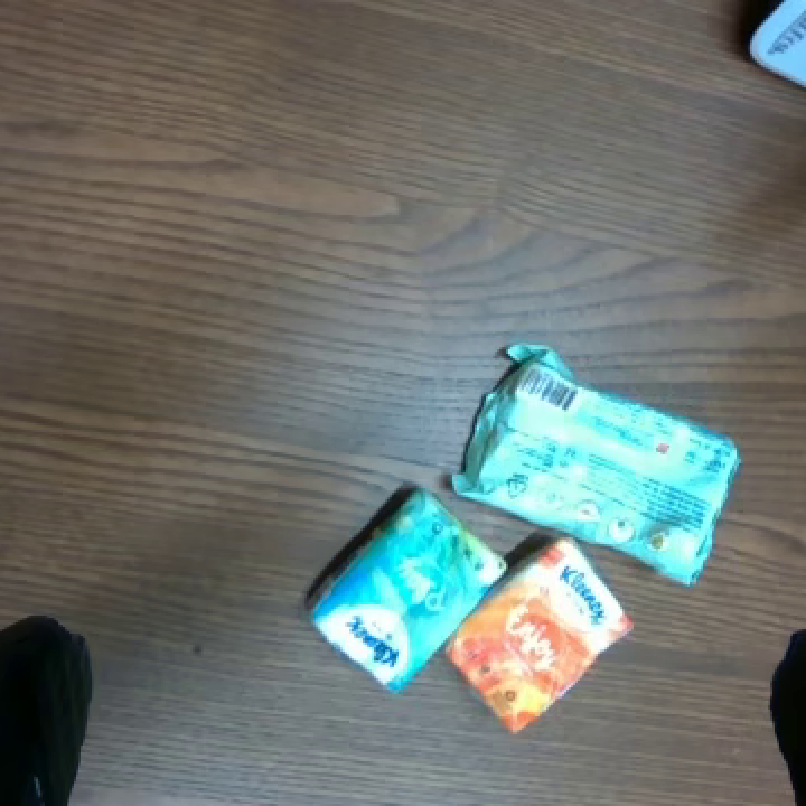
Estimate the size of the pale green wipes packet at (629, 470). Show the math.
Real span ≈ 11.8 cm
Endpoints: (481, 412), (721, 507)
Span in pixels = sqrt((721 - 481)^2 + (507 - 412)^2) = 258 px
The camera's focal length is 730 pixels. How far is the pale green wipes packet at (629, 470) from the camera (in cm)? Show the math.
Depth = focal length * real span / span in pixels = 730 * 11.8 / 258 = 33.4 cm
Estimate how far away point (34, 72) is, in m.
0.315
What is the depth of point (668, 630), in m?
0.360
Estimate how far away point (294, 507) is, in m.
0.330
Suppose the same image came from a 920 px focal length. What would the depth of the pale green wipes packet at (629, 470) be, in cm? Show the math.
Depth = focal length * real span / span in pixels = 920 * 11.8 / 258 = 42.1 cm
